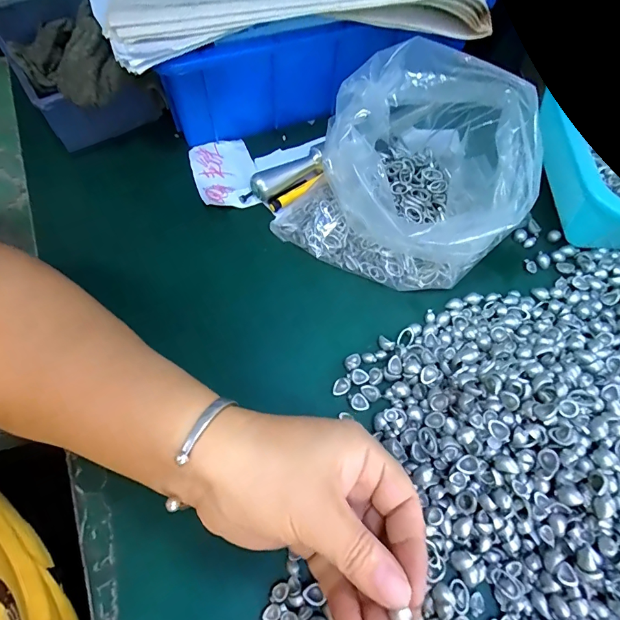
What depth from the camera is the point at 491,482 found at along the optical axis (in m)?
0.233

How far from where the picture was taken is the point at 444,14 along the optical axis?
0.991 feet

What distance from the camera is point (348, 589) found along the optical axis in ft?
0.608

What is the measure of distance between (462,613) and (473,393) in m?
0.116

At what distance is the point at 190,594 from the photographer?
0.715 ft

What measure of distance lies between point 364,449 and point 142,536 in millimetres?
136

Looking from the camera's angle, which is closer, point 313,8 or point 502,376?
point 502,376

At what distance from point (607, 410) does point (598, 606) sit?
100 mm

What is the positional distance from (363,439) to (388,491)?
0.087 feet

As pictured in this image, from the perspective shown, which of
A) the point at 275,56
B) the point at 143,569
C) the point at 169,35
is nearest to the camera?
the point at 143,569

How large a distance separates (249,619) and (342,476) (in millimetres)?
99

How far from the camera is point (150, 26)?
0.907ft

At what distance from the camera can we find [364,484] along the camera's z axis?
0.194m

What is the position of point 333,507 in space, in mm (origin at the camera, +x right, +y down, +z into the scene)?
(10, 84, 175)

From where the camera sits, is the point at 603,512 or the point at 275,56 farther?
the point at 275,56

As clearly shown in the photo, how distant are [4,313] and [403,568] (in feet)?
0.732

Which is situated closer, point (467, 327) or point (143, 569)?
point (143, 569)

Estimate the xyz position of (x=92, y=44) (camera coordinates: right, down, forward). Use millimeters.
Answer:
(-157, -192, 298)

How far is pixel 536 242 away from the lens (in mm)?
335

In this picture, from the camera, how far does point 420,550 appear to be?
0.180m

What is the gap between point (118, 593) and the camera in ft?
0.715

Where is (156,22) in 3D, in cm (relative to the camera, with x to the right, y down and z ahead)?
(-10.3, -19.3, 27.7)

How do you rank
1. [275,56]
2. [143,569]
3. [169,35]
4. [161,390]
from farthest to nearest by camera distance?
1. [275,56]
2. [169,35]
3. [143,569]
4. [161,390]
